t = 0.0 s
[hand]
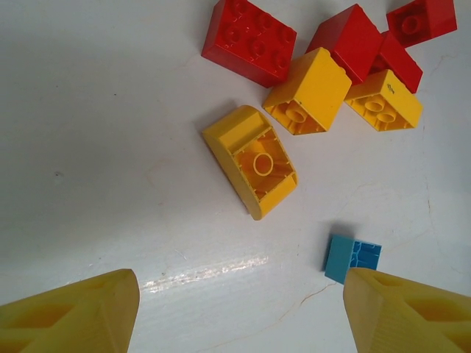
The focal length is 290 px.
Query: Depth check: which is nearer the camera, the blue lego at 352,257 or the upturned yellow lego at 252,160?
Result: The upturned yellow lego.
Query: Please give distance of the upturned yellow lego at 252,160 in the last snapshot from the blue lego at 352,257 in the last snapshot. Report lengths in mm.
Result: 113 mm.
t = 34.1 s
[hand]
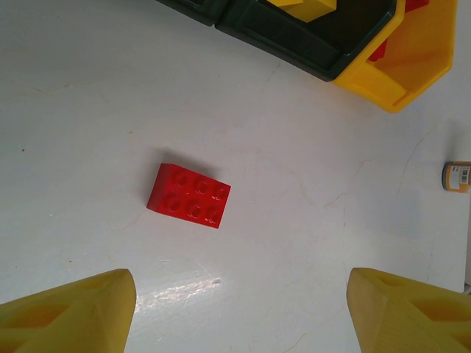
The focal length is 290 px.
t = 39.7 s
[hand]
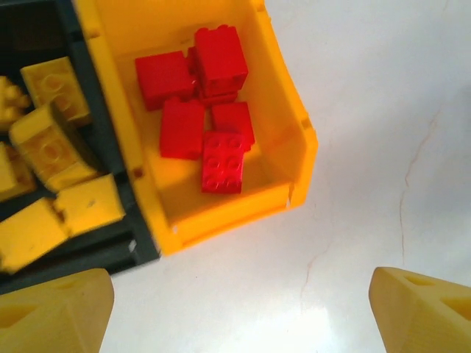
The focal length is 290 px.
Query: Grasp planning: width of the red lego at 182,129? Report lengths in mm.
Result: 33 mm.
